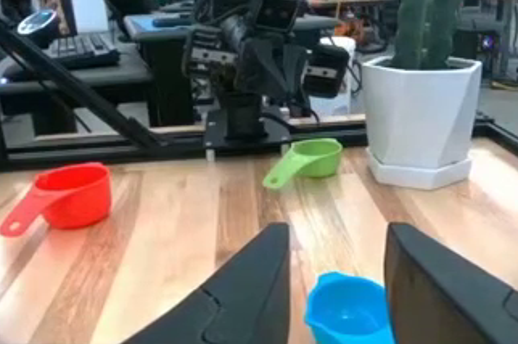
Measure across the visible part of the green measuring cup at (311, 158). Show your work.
Actual size ~ 8.8 cm
Edges: (272, 169), (339, 152)
Size in the image = sqrt((339 - 272)**2 + (169 - 152)**2) = 69 px
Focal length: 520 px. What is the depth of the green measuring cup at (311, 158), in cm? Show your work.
Distance = focal length * actual size / size in the image = 520 * 8.8 / 69 = 66.3 cm
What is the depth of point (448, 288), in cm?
7.4
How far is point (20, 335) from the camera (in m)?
0.399
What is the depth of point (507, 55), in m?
4.338
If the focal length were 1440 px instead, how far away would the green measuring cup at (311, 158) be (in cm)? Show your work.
Distance = focal length * actual size / size in the image = 1440 * 8.8 / 69 = 183.7 cm
